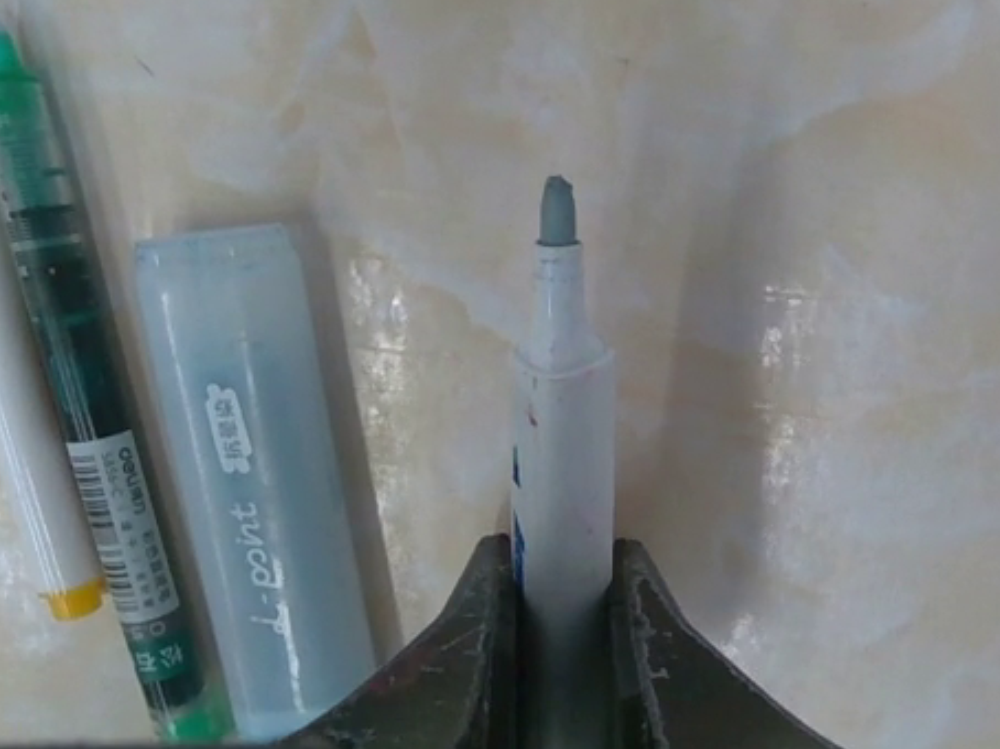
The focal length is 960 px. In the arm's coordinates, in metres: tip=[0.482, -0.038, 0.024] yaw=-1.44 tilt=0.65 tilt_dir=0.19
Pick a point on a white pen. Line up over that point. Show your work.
White pen: pixel (556, 496)
Going straight down, the gripper lands at: (575, 549)
Error right in the image: about 0.000 m
Error up in the image: about 0.020 m
Image right, in the arm's axes = (cos(yaw), sin(yaw)) = (cos(-1.44), sin(-1.44)) = (0.130, -0.991)
Image up, in the arm's axes = (-sin(yaw), cos(yaw)) = (0.991, 0.130)
Move = error right * image right + error up * image up = 0.000 * (0.130, -0.991) + 0.020 * (0.991, 0.130) = (0.020, 0.003) m
Goal = tip + move = (0.482, -0.038) + (0.020, 0.003) = (0.502, -0.035) m
Length of the move = sqrt(0.020^2 + 0.003^2) = 0.02022 m
Lined up already (within 0.02 m)? 0.02022 >= 0.02, so no
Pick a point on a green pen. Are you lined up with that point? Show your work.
Green pen: pixel (25, 155)
Going straight down, the gripper lands at: (575, 549)
Error right in the image: about -0.078 m
Error up in the image: about 0.060 m
Image right, in the arm's axes = (cos(yaw), sin(yaw)) = (cos(-1.44), sin(-1.44)) = (0.130, -0.991)
Image up, in the arm's axes = (-sin(yaw), cos(yaw)) = (0.991, 0.130)
Move = error right * image right + error up * image up = -0.078 * (0.130, -0.991) + 0.060 * (0.991, 0.130) = (0.049, 0.085) m
Goal = tip + move = (0.482, -0.038) + (0.049, 0.085) = (0.531, 0.047) m
Length of the move = sqrt(0.049^2 + 0.085^2) = 0.098 m
Lined up (within 0.02 m)? 0.098 >= 0.02, so no
